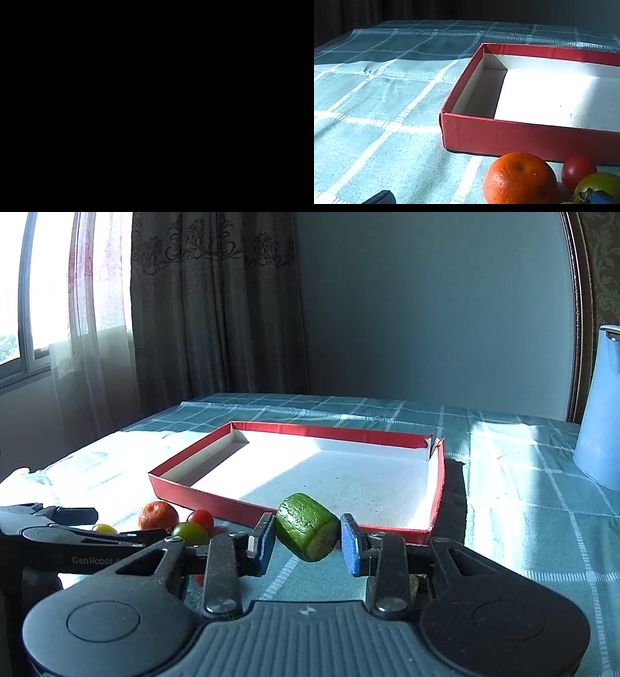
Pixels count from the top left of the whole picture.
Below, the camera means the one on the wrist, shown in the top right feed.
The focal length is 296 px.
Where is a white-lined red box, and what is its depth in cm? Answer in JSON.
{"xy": [581, 144], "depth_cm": 21.0}
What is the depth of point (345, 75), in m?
0.369
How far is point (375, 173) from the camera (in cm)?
21.0
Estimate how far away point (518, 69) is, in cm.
37.7
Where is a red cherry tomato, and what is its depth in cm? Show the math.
Pixel: (578, 172)
Edge pixels: (562, 183), (589, 159)
Apparent span = √((589 - 562)² + (183 - 159)²) = 36 px
Actual span ≈ 2.5 cm
Depth = focal length × actual span / apparent span = 296 × 2.5 / 36 = 20.6 cm
